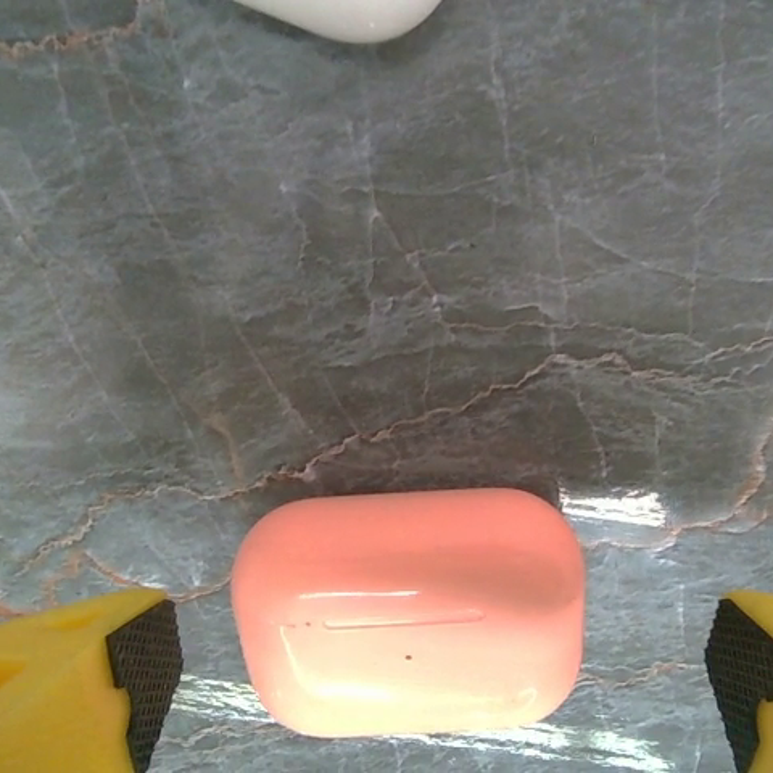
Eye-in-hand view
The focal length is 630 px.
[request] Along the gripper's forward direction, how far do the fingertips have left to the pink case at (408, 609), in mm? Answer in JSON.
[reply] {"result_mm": 6}
